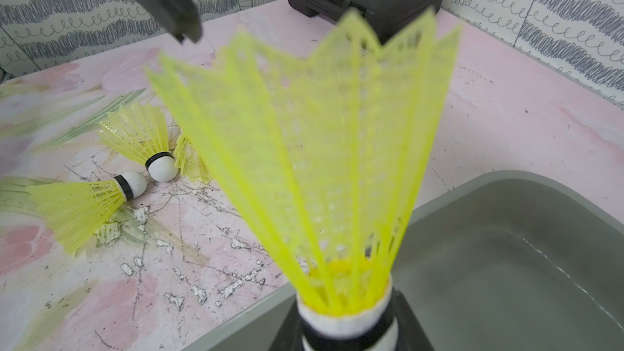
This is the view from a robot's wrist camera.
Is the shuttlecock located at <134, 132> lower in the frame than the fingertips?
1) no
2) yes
1

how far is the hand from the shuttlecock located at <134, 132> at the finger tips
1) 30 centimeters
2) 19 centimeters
1

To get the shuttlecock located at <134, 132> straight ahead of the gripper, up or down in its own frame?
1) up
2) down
2

